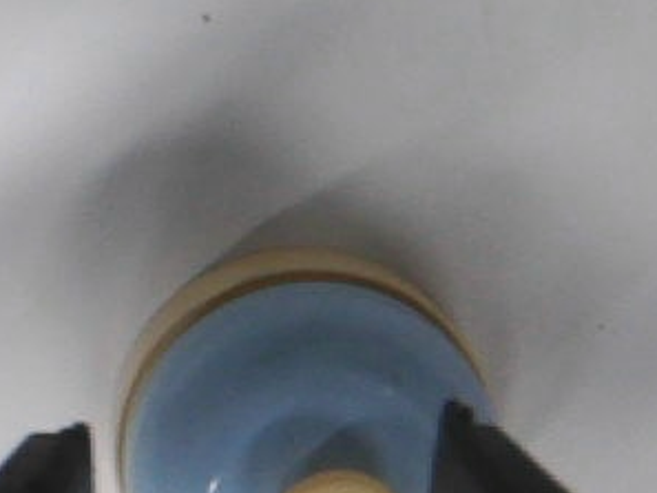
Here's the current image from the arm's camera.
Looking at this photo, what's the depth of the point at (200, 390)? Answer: 15.9 cm
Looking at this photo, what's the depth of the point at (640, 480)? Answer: 19.6 cm
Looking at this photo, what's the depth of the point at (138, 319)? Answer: 17.9 cm
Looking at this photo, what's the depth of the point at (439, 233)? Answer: 18.3 cm
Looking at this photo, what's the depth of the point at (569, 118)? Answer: 18.1 cm
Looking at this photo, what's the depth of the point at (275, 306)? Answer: 16.3 cm
